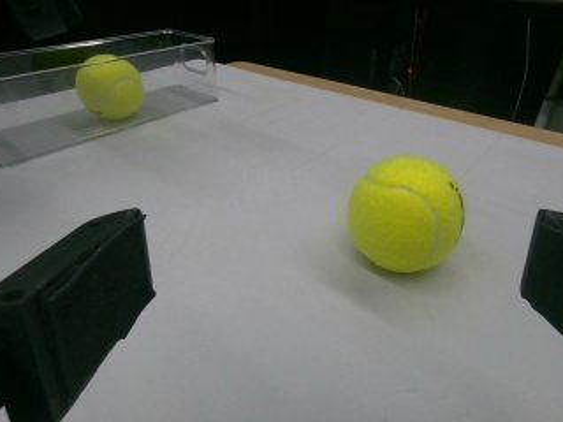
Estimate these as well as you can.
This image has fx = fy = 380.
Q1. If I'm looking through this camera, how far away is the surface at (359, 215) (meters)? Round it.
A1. 0.20

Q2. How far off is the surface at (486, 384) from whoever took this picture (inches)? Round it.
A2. 7

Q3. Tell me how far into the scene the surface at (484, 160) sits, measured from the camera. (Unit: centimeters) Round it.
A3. 34

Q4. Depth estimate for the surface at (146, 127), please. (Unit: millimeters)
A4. 419

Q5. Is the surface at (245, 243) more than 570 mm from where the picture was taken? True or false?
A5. False.

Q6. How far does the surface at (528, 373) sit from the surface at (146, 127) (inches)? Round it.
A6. 16

